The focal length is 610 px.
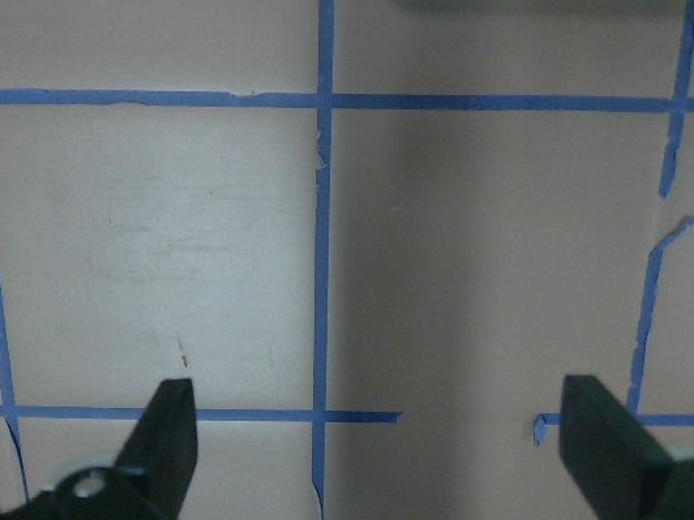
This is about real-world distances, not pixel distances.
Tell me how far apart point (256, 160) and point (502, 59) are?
7.02 inches

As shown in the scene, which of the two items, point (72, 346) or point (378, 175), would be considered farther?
point (72, 346)

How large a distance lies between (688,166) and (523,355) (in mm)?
175

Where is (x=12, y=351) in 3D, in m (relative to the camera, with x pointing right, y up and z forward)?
(-0.251, -0.069, 0.454)

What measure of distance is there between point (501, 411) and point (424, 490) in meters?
0.09

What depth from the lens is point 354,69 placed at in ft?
1.32

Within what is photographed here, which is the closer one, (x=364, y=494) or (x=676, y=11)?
(x=676, y=11)

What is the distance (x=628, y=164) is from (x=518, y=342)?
14.8cm

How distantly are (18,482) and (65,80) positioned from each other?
12.60 inches

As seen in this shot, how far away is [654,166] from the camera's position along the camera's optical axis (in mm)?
425

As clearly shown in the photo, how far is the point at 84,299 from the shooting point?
17.41 inches

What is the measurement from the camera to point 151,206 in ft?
1.39

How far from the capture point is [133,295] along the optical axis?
442 millimetres

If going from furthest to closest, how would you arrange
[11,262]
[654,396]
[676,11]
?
[654,396] > [11,262] > [676,11]

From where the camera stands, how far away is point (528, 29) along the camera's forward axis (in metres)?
0.40

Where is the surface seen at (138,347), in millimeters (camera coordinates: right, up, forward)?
(-155, -65, 454)

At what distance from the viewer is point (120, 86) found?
1.321 ft

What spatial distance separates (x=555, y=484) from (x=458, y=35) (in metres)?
0.35

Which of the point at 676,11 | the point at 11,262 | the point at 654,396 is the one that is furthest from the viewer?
the point at 654,396

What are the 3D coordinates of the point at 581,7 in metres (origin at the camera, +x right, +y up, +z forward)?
(0.152, 0.164, 0.395)

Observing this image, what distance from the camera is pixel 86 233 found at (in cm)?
42.9

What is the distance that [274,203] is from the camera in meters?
0.43

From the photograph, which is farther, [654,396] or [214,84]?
[654,396]
